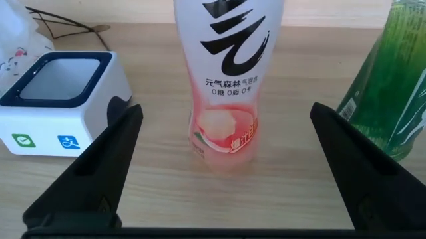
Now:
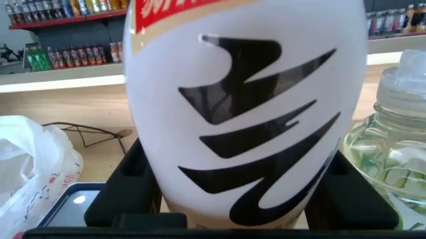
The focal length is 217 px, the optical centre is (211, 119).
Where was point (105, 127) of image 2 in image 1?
[76, 19]
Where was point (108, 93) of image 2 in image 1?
out of view
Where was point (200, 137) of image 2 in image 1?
moved
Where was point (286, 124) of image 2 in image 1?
moved
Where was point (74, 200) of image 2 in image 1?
[52, 67]
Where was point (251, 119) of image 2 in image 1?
moved
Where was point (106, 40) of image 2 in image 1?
out of view
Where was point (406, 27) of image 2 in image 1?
out of view
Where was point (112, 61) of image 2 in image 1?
out of view
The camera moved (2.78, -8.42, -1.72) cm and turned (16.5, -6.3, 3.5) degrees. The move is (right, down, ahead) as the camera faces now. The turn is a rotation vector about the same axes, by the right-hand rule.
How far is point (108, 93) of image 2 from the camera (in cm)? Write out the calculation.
Same point in image 1: out of view, so can't triangulate
Estimated depth ≈ 57.9 cm
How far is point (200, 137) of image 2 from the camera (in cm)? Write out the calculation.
Same point in image 1: it moved, so can't triangulate
Estimated depth ≈ 5.7 cm
